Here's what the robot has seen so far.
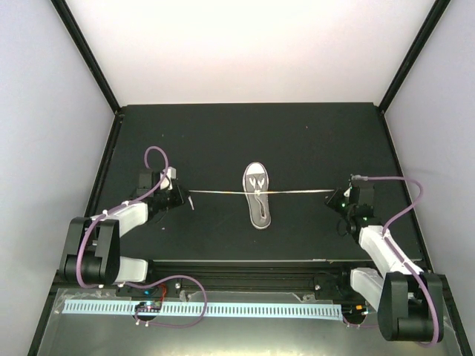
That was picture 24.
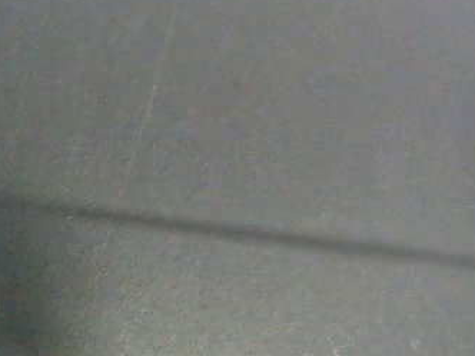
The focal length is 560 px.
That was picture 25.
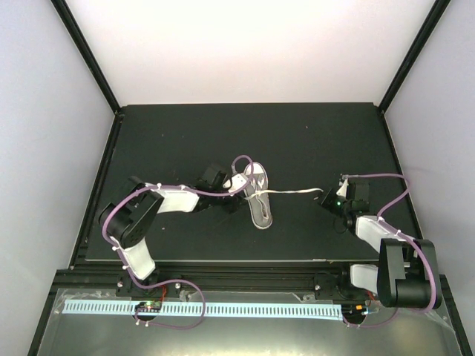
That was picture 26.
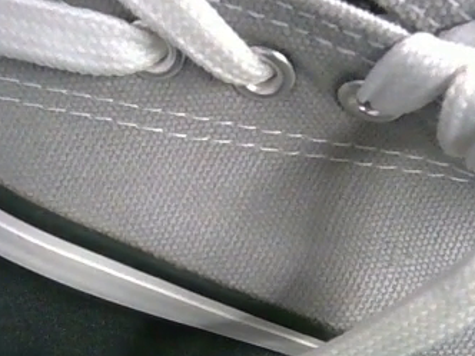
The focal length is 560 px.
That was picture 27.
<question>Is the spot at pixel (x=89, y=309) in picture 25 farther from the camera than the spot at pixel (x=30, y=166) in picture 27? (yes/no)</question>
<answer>Yes.</answer>
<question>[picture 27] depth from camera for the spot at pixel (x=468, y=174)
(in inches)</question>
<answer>3.5 inches.</answer>
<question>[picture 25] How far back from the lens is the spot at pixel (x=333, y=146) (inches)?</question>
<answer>7.2 inches.</answer>
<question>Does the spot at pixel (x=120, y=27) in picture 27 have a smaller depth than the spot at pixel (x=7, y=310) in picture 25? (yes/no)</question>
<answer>Yes.</answer>
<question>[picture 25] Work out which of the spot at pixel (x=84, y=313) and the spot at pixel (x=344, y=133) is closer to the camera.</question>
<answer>The spot at pixel (x=84, y=313).</answer>
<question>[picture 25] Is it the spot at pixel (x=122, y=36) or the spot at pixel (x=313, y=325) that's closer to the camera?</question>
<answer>The spot at pixel (x=122, y=36).</answer>
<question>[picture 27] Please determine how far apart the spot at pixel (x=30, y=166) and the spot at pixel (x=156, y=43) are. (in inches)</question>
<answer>1.1 inches.</answer>
